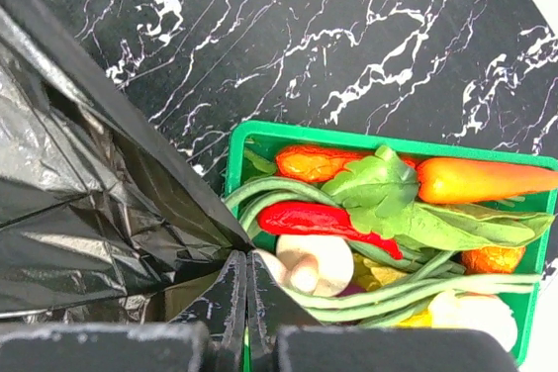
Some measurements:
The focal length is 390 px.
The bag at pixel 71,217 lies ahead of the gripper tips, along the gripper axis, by 2.2 inches.
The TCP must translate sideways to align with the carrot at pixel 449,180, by 7.5 inches to the right.
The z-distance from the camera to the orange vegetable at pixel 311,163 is 14.0 inches.
